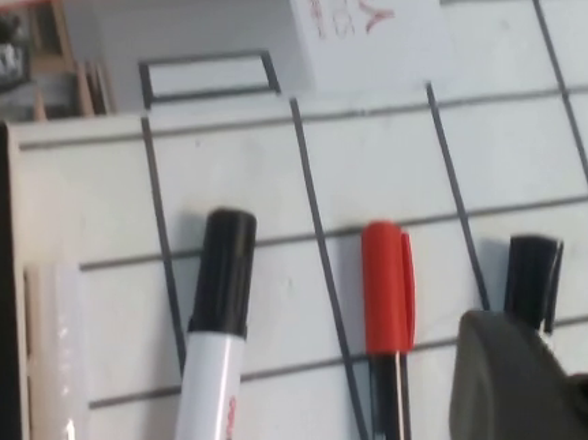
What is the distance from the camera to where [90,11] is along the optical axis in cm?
25.9

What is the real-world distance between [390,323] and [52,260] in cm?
9.8

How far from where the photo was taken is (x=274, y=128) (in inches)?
10.31

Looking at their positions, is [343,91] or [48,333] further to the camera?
[343,91]

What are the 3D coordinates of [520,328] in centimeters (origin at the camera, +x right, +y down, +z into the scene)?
(2.9, 1.4, 10.9)

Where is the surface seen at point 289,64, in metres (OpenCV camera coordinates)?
(-0.001, -0.051, 0.268)

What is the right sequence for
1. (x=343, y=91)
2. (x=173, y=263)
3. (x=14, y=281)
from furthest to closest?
(x=343, y=91) > (x=173, y=263) > (x=14, y=281)

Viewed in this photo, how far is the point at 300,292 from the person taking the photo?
0.817 feet

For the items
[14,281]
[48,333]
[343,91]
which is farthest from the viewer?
[343,91]

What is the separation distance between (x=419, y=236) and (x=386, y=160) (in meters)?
0.03

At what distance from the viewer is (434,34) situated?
0.28 m

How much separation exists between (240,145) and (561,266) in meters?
0.10

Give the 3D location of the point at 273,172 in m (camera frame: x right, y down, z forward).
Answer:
(-0.006, -0.015, 0.258)

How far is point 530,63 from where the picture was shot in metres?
0.29

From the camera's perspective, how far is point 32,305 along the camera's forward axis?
21.7cm

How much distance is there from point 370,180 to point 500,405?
17.9 centimetres

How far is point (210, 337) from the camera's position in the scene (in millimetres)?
225

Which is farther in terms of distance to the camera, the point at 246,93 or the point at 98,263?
the point at 246,93

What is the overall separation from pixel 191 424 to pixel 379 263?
72mm

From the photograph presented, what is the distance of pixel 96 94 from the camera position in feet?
0.82

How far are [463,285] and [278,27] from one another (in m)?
0.10

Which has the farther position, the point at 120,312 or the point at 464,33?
the point at 464,33

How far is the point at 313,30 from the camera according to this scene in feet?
0.90
